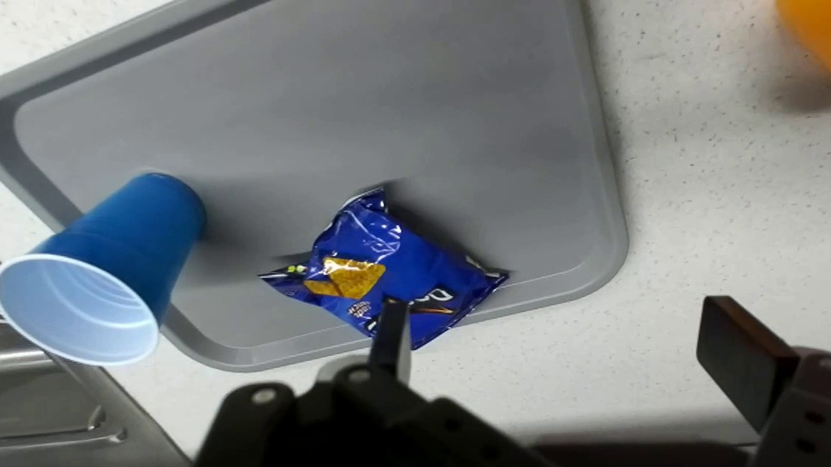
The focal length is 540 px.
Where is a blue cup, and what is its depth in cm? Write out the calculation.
Location: (83, 292)
Opposite edges: (76, 220), (156, 343)
Size in the image = √((156 − 76)² + (343 − 220)²) = 147 px
True size ≈ 8.5 cm
Depth = focal length × true size ÷ size in the image = 540 × 8.5 ÷ 147 = 31.2 cm
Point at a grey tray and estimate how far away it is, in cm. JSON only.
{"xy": [292, 102], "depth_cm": 34.7}
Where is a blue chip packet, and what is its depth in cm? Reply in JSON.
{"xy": [371, 264], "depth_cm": 38.4}
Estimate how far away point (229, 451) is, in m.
0.093
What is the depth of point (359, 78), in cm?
33.5
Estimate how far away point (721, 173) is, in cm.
36.8
